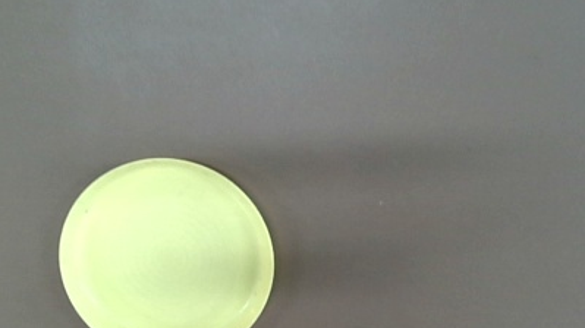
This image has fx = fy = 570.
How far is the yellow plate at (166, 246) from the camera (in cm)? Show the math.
Physical size ~ 18.6 cm
Edges: (59, 259), (273, 259)
Size in the image = 273 - 59 = 214 px
Depth = focal length * physical size / size in the image = 570 * 18.6 / 214 = 49.5 cm
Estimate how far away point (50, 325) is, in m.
0.527
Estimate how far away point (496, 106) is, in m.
0.468
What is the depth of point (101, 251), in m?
0.501
